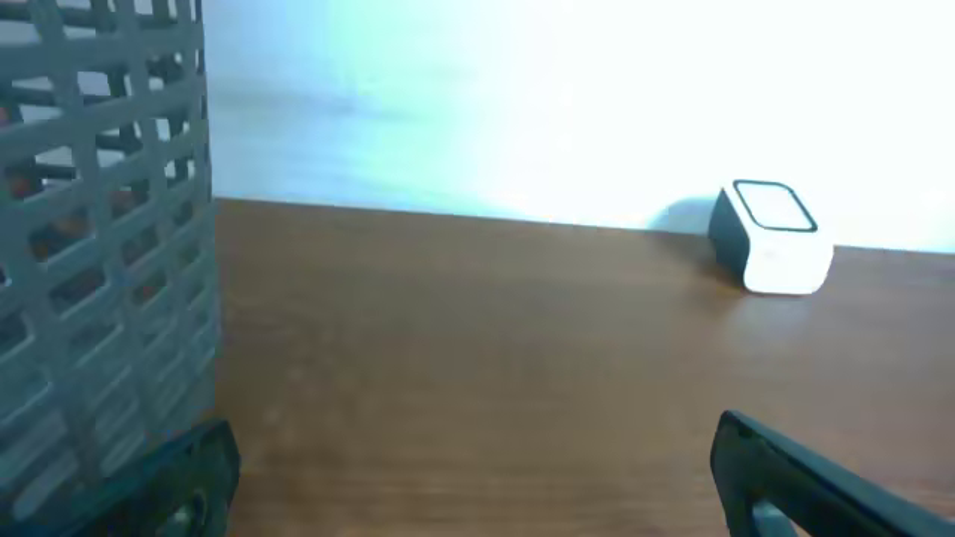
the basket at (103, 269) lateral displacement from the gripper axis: 14.7 cm to the left
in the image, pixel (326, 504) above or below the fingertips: below
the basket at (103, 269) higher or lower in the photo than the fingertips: higher
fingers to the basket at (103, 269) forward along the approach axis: 9.9 cm
